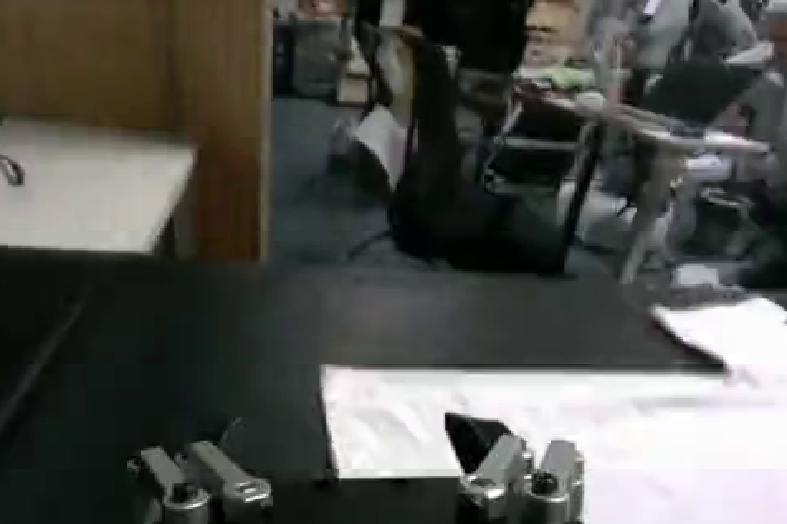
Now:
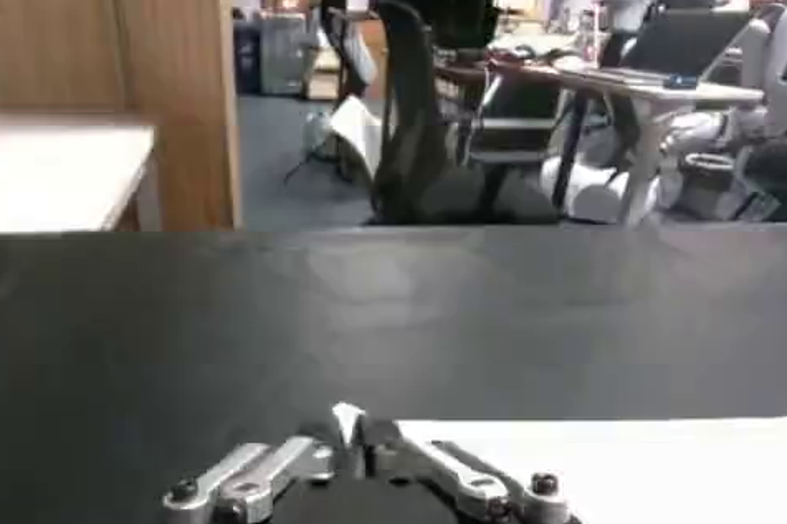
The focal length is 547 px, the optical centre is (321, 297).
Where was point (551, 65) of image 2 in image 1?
[571, 99]
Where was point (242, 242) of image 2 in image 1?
[269, 276]
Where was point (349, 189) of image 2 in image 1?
[369, 198]
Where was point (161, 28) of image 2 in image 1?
[208, 59]
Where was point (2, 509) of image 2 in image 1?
[99, 477]
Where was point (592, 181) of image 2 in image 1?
[606, 207]
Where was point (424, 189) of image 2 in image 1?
[438, 213]
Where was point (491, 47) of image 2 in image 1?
[516, 75]
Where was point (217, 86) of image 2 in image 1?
[255, 110]
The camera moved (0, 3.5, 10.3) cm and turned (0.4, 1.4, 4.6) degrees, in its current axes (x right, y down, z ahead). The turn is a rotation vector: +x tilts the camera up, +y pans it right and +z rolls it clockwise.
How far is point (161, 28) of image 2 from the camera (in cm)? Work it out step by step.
In image 1: (208, 59)
Lens distortion: small
Without the rotation = (208, 59) rotated by (-0.4, -1.4, -4.6) degrees = (176, 73)
Parallax in y = 73 - 28 = 45 px
Pixels from centre = 73 - 297 = -224 px
Depth = (focal length × move down - pixels from centre × move ahead) / parallax = (547 × 3.5 - (-224) × 10.3) / 45 = (1914.5 - (-2307.2)) / 45 = 4221.7 / 45 = 93.8 cm
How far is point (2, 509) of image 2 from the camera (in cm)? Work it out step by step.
In image 1: (99, 477)
Lens distortion: small
Without the rotation = (99, 477) rotated by (-0.4, -1.4, -4.6) degrees = (98, 501)
Parallax in x = 98 - 2 = 96 px
Pixels from centre = 98 - 321 = -223 px
Depth = (focal length × move right - pixels from centre × move ahead) / parallax = (547 × 0 - (-223) × 10.3) / 96 = (0 - (-2296.9)) / 96 = 2296.9 / 96 = 23.9 cm
